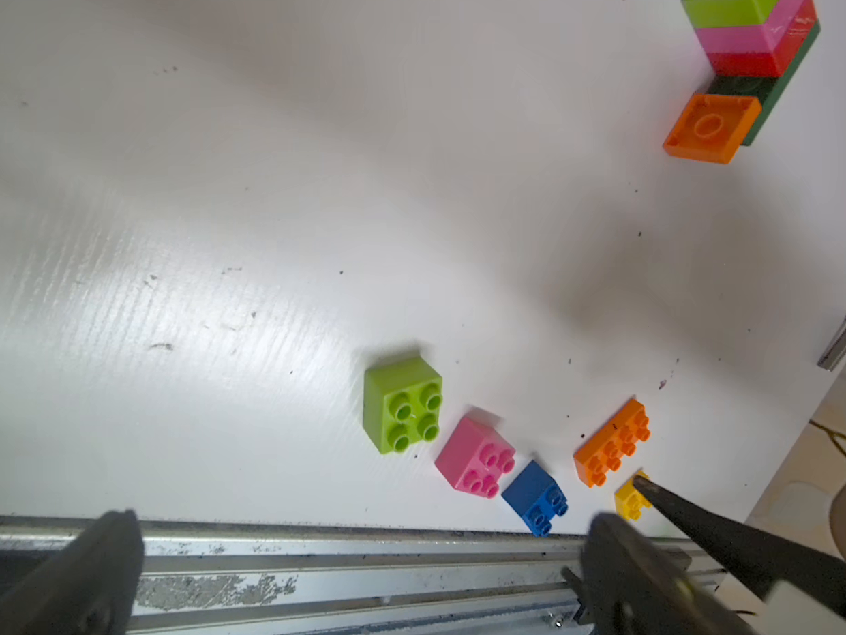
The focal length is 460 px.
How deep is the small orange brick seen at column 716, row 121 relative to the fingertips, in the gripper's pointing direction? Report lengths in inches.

7.4 inches

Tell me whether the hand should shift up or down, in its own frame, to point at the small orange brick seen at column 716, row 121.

up

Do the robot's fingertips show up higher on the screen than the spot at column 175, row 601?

yes

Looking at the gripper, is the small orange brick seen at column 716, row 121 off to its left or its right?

right

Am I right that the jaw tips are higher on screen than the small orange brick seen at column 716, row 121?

no

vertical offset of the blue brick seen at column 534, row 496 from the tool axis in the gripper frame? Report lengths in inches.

6.2 inches down

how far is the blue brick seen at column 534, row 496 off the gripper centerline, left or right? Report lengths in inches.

4.4 inches right

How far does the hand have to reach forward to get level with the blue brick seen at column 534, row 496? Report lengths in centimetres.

13.7 centimetres

